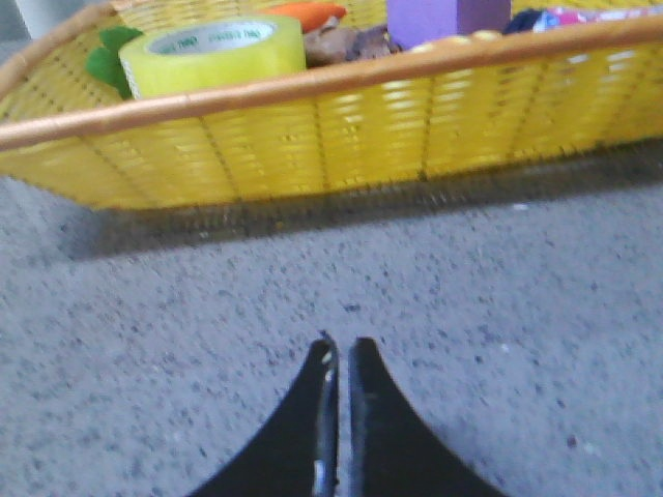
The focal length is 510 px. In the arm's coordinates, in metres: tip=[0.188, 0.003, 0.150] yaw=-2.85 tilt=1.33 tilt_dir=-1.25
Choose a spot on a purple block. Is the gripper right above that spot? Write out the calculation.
Purple block: at (418, 21)
Going straight down, the gripper lands at: (359, 477)
Error right in the picture ≈ 0.062 m
Error up in the picture ≈ 0.286 m
Picture right, in the arm's axes = (cos(yaw), sin(yaw)) = (cos(-2.85), sin(-2.85)) = (-0.958, -0.287)
Picture up, in the arm's axes = (-sin(yaw), cos(yaw)) = (0.287, -0.958)
Move = error right × picture right + error up × picture up = 0.062 × (-0.958, -0.287) + 0.286 × (0.287, -0.958) = (0.023, -0.292) m
Target = tip + move = (0.188, 0.003) + (0.023, -0.292) = (0.211, -0.289) m
Length of the move = √(0.023² + (-0.292)²) = 0.293 m
Lined up (within 0.02 m)? 0.293 ≥ 0.02, so no
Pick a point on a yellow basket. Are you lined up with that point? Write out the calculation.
Yellow basket: at (516, 98)
Going straight down, the gripper lands at: (359, 477)
Error right in the picture ≈ 0.077 m
Error up in the picture ≈ 0.122 m
Picture right, in the arm's axes = (cos(yaw), sin(yaw)) = (cos(-2.85), sin(-2.85)) = (-0.958, -0.287)
Picture up, in the arm's axes = (-sin(yaw), cos(yaw)) = (0.287, -0.958)
Move = error right × picture right + error up × picture up = 0.077 × (-0.958, -0.287) + 0.122 × (0.287, -0.958) = (-0.039, -0.139) m
Target = tip + move = (0.188, 0.003) + (-0.039, -0.139) = (0.149, -0.136) m
Length of the move = √((-0.039)² + (-0.139)²) = 0.144 m
Lined up (within 0.02 m)? 0.144 ≥ 0.02, so no
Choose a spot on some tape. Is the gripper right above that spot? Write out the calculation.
Tape: at (256, 47)
Going straight down, the gripper lands at: (359, 477)
Error right in the picture ≈ -0.039 m
Error up in the picture ≈ 0.224 m
Picture right, in the arm's axes = (cos(yaw), sin(yaw)) = (cos(-2.85), sin(-2.85)) = (-0.958, -0.287)
Picture up, in the arm's axes = (-sin(yaw), cos(yaw)) = (0.287, -0.958)
Move = error right × picture right + error up × picture up = -0.039 × (-0.958, -0.287) + 0.224 × (0.287, -0.958) = (0.102, -0.203) m
Target = tip + move = (0.188, 0.003) + (0.102, -0.203) = (0.290, -0.200) m
Length of the move = √(0.102² + (-0.203)²) = 0.227 m
Lined up (within 0.02 m)? 0.227 ≥ 0.02, so no
